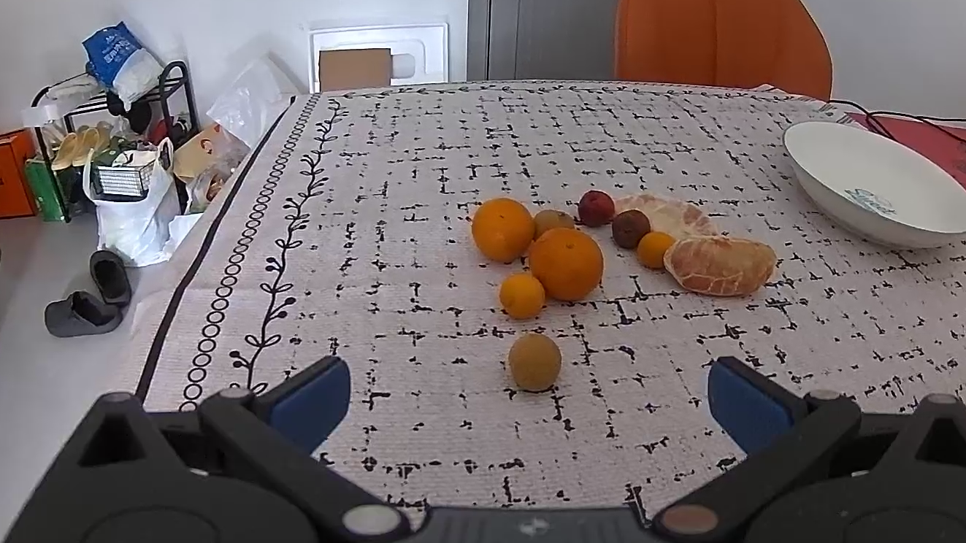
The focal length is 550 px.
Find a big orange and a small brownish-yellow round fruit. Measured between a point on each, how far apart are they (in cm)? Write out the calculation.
Big orange: at (564, 257), depth ≈ 30.2 cm
Small brownish-yellow round fruit: at (535, 359), depth ≈ 25.4 cm
Offset in the image plane ≈ 4.9 cm
Depth offset = 30.2 - 25.4 = 4.8 cm
Distance = √(offset in the image plane² + depth offset²) = √(4.9² + 4.8²) = 6.9 cm
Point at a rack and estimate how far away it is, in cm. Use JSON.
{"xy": [174, 76], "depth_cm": 152.3}
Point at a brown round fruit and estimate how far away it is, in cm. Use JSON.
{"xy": [629, 228], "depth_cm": 35.6}
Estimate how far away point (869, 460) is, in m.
0.077
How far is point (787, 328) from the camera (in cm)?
30.1
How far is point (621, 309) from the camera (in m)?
0.312
